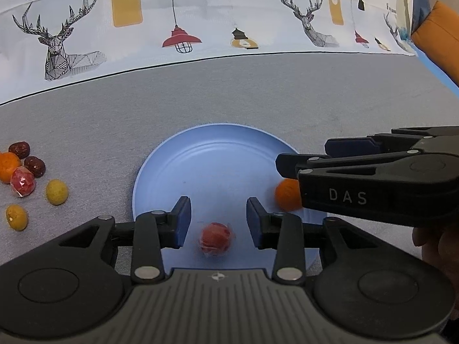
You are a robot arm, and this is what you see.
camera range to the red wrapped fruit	0.198 m.
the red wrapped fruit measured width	0.027 m.
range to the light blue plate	0.284 m.
